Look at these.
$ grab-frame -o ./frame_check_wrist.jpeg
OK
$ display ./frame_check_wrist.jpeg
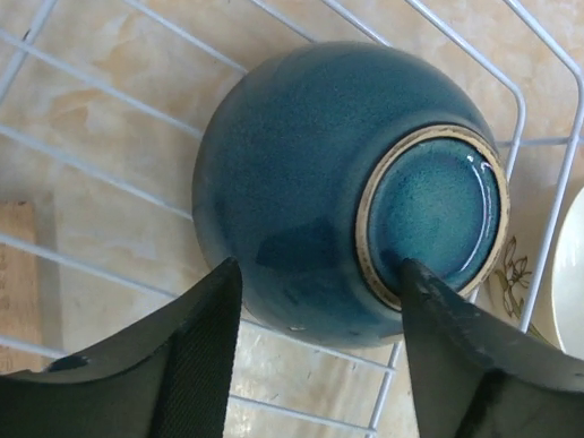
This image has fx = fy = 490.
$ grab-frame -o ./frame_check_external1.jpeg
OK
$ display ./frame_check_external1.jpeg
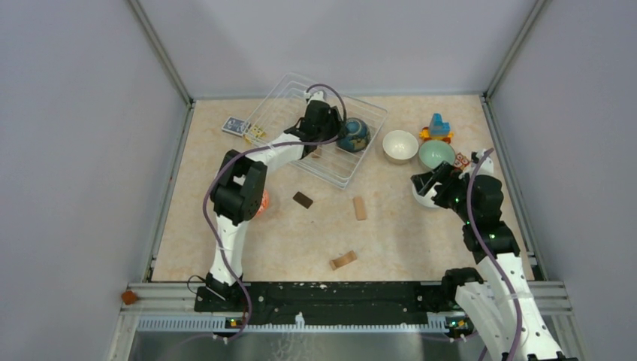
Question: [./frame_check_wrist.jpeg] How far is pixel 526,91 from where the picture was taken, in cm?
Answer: 31.0

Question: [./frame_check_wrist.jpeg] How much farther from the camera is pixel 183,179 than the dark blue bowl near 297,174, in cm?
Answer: 6.3

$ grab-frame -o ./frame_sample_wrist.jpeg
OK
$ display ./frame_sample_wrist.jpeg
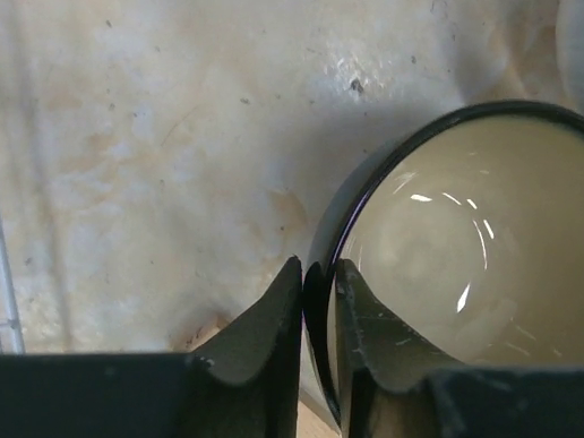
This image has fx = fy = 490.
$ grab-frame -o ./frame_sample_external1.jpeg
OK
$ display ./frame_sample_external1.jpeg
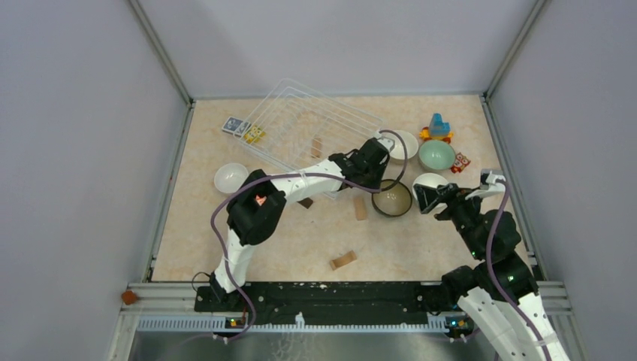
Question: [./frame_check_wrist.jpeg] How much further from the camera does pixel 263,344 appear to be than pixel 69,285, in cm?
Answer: 3.7

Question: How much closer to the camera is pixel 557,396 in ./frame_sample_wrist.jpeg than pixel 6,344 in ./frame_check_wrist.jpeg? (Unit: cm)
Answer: 13.9

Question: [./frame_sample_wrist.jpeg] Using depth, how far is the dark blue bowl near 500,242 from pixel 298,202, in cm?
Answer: 8.2

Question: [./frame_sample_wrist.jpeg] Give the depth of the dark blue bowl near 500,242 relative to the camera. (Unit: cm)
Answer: 18.9

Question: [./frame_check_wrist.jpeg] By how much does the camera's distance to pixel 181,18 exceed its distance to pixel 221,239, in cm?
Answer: 3.9

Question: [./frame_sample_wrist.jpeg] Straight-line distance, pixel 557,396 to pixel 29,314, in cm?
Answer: 20.2

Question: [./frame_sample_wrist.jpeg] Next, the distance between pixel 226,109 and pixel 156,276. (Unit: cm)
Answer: 7.1

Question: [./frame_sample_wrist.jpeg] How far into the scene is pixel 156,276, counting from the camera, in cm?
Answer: 19.7

